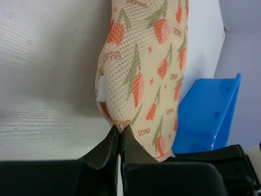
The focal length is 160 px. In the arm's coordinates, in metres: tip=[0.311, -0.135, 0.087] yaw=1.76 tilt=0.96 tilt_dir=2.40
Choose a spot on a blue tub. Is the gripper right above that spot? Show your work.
Blue tub: pixel (208, 110)
Where the gripper would land: (76, 104)
Error right in the picture ≈ 0.322 m
Error up in the picture ≈ -0.086 m
Picture right, in the arm's axes = (cos(yaw), sin(yaw)) = (cos(1.76), sin(1.76)) = (-0.188, 0.982)
Picture up, in the arm's axes = (-sin(yaw), cos(yaw)) = (-0.982, -0.188)
Move = error right × picture right + error up × picture up = 0.322 × (-0.188, 0.982) + (-0.086) × (-0.982, -0.188) = (0.024, 0.332) m
New position = tip + move = (0.311, -0.135) + (0.024, 0.332) = (0.335, 0.197) m
Distance to move = √(0.024² + 0.332²) = 0.333 m
Lined up (within 0.02 m)? 0.333 ≥ 0.02, so no
